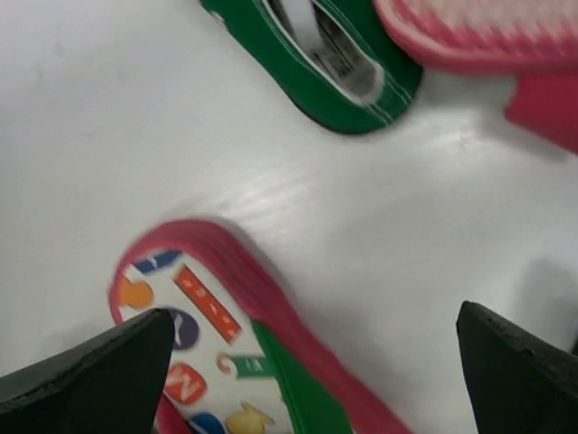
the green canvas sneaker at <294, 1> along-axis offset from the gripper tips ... 12.7 cm.
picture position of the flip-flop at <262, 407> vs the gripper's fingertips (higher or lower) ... Lower.
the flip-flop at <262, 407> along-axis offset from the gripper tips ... 2.5 cm.
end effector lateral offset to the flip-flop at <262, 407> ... 3.1 cm to the left.
